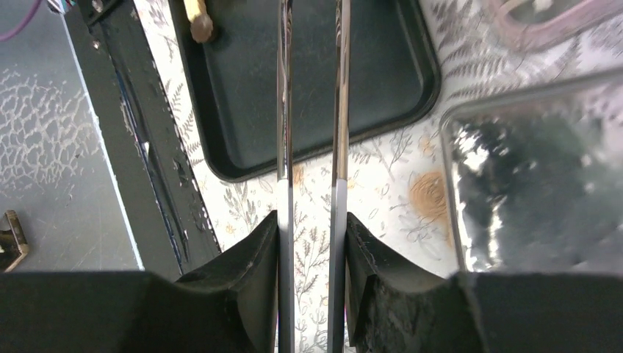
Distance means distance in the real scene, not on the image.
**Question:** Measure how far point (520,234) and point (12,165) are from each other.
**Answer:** approximately 27.6 inches

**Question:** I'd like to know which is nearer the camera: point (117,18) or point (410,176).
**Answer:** point (410,176)

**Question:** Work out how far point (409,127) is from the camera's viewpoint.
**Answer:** approximately 11.1 inches

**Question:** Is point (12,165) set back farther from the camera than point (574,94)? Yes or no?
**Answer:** yes

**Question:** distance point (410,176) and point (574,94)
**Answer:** approximately 5.2 inches

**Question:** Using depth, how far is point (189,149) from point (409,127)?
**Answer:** approximately 9.8 inches

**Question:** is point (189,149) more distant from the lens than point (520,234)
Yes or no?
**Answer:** yes

